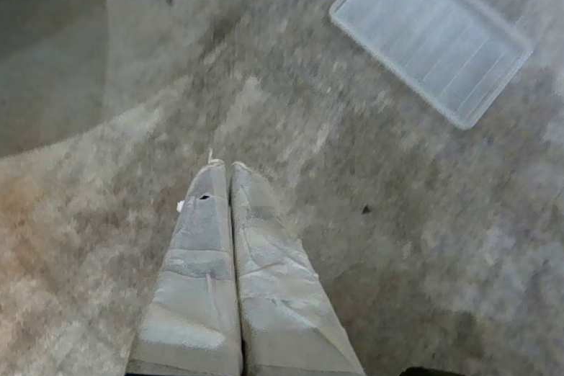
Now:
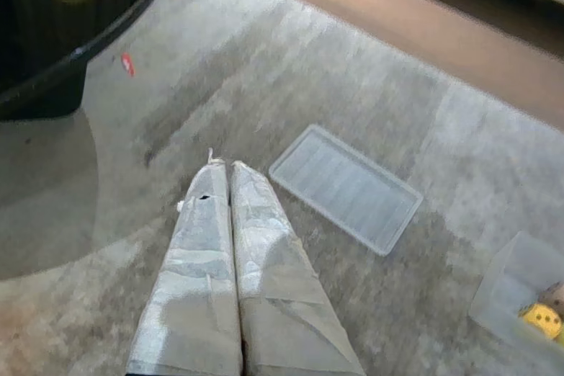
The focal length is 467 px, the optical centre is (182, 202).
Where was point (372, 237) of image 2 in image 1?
[454, 103]
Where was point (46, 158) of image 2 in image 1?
out of view
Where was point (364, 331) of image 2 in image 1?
[424, 222]
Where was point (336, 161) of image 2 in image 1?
out of view
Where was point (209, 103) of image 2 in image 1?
out of view
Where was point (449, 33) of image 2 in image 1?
out of view
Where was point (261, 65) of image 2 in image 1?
out of view
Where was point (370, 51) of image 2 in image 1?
out of view
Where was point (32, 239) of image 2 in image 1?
[31, 105]
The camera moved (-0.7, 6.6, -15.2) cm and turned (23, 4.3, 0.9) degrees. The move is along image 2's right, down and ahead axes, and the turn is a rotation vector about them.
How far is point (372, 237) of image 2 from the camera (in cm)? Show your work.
Same point in image 1: (454, 103)
Lens distortion: small
With the camera's turn undone = (454, 103) rotated by (-23, -4.3, -0.9) degrees = (408, 289)
Shift in y = 289 - 237 = 52 px
Pixels from centre = 289 - 202 = 87 px
Depth = (focal length × move down - pixels from centre × move ahead) / shift = (467 × 6.6 - 87 × (-15.2)) / 52 = (3082.2 - (-1322.4)) / 52 = 4404.6 / 52 = 84.7 cm
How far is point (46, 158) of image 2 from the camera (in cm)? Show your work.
Same point in image 1: out of view, so can't triangulate
Depth ≈ 86.3 cm
